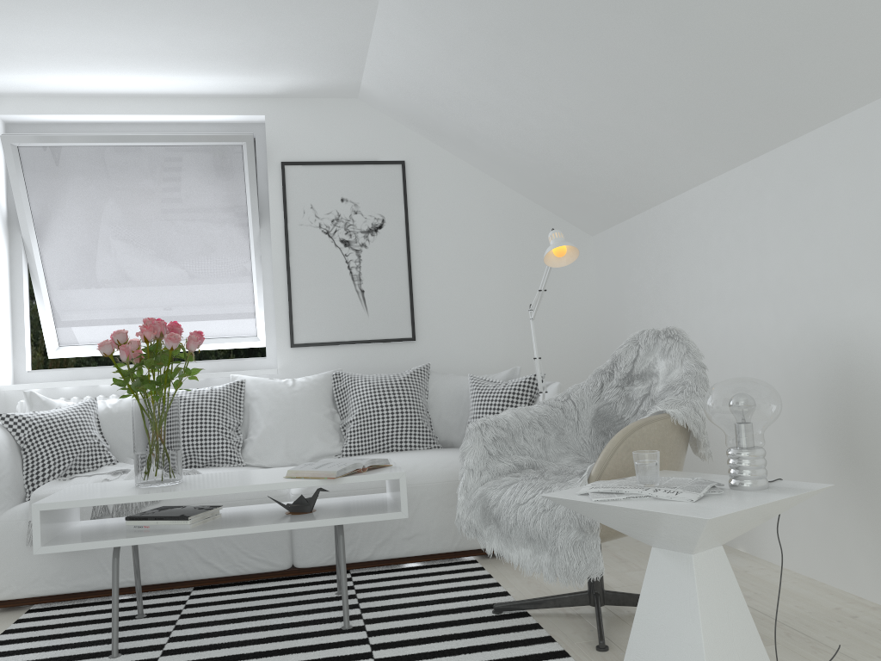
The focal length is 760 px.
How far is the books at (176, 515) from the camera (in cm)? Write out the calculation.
Opposite edges: (125, 518), (218, 515)
Actual span ≈ 33.1 cm
Span in the image = √((218 − 125)² + (518 − 515)²) = 93 px
Distance from the camera = focal length × actual span / span in the image = 760 × 33.1 / 93 = 270.5 cm
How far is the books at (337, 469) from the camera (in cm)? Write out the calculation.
Opposite edges: (289, 469), (389, 466)
Actual span ≈ 36.2 cm
Span in the image = √((389 − 289)² + (469 − 466)²) = 100 px
Distance from the camera = focal length × actual span / span in the image = 760 × 36.2 / 100 = 275.1 cm
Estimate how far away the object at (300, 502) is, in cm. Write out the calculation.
Opposite edges: (270, 499), (326, 489)
Actual span ≈ 20.6 cm
Span in the image = √((326 − 270)² + (499 − 489)²) = 57 px
Distance from the camera = focal length × actual span / span in the image = 760 × 20.6 / 57 = 274.7 cm
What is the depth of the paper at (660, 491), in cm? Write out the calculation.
Opposite edges: (580, 489), (721, 490)
Actual span ≈ 35.9 cm
Span in the image = √((721 − 580)² + (490 − 489)²) = 141 px
Distance from the camera = focal length × actual span / span in the image = 760 × 35.9 / 141 = 193.5 cm
